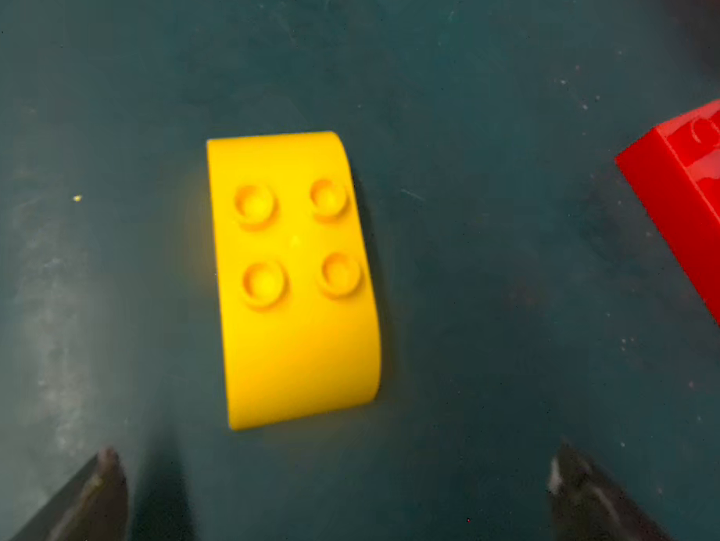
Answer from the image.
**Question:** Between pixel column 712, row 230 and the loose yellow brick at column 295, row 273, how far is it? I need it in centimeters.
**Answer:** ~11.3 centimeters

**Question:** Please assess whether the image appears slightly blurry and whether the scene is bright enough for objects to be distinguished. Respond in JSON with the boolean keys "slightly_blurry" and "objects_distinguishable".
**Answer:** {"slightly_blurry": true, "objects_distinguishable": true}

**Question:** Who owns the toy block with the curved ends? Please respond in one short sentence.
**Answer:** The owner of the block cannot be determined from the photo.

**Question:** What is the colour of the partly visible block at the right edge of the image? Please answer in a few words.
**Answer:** Bright red

